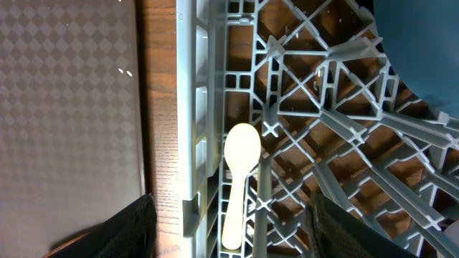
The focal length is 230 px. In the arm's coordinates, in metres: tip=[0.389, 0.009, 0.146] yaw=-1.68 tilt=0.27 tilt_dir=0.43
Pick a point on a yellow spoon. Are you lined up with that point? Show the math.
Yellow spoon: at (242, 145)
Spot straight below the gripper: (246, 142)
Gap right in the image ≈ -0.004 m
Gap up in the image ≈ -0.004 m
Image right, in the arm's axes = (cos(yaw), sin(yaw)) = (cos(-1.68), sin(-1.68)) = (-0.109, -0.994)
Image up, in the arm's axes = (-sin(yaw), cos(yaw)) = (0.994, -0.109)
Move = gap right × image right + gap up × image up = -0.004 × (-0.109, -0.994) + (-0.004) × (0.994, -0.109) = (-0.004, 0.004) m
New position = tip + move = (0.389, 0.009) + (-0.004, 0.004) = (0.385, 0.013) m
Distance to move = √((-0.004)² + 0.004²) = 0.006 m
Lined up (within 0.02 m)? 0.006 < 0.02, so yes
